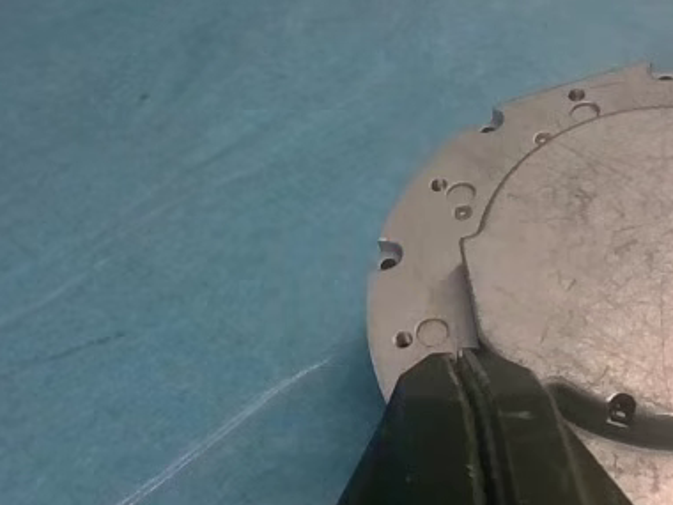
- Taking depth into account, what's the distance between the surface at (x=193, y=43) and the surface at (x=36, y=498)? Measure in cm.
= 18.4
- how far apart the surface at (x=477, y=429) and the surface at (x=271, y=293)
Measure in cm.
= 11.8
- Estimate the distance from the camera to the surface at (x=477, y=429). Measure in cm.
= 7.4
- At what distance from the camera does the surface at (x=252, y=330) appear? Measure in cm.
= 17.8
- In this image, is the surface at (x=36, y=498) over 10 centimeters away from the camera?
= yes
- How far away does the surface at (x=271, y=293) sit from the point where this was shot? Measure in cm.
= 18.6
